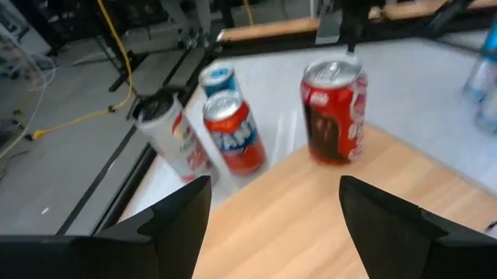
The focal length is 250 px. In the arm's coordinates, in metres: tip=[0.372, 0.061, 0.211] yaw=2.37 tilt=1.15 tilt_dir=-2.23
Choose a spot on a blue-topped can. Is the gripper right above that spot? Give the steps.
Blue-topped can: at (216, 77)
Spot straight below the gripper: below the image
Offset right in the image ≈ -0.080 m
Offset up in the image ≈ 0.251 m
Image right, in the arm's axes = (cos(yaw), sin(yaw)) = (cos(2.37), sin(2.37)) = (-0.717, 0.697)
Image up, in the arm's axes = (-sin(yaw), cos(yaw)) = (-0.697, -0.717)
Move = offset right × image right + offset up × image up = -0.080 × (-0.717, 0.697) + 0.251 × (-0.697, -0.717) = (-0.118, -0.236) m
New position = tip + move = (0.372, 0.061) + (-0.118, -0.236) = (0.254, -0.175) m
Distance to move = √((-0.118)² + (-0.236)²) = 0.264 m
Lined up (within 0.02 m)? 0.264 ≥ 0.02, so no
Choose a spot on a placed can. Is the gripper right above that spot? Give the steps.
Placed can: at (228, 118)
Spot straight below the gripper: below the image
Offset right in the image ≈ -0.063 m
Offset up in the image ≈ 0.176 m
Image right, in the arm's axes = (cos(yaw), sin(yaw)) = (cos(2.37), sin(2.37)) = (-0.717, 0.697)
Image up, in the arm's axes = (-sin(yaw), cos(yaw)) = (-0.697, -0.717)
Move = offset right × image right + offset up × image up = -0.063 × (-0.717, 0.697) + 0.176 × (-0.697, -0.717) = (-0.078, -0.170) m
New position = tip + move = (0.372, 0.061) + (-0.078, -0.170) = (0.294, -0.109) m
Distance to move = √((-0.078)² + (-0.170)²) = 0.187 m
Lined up (within 0.02 m)? 0.187 ≥ 0.02, so no
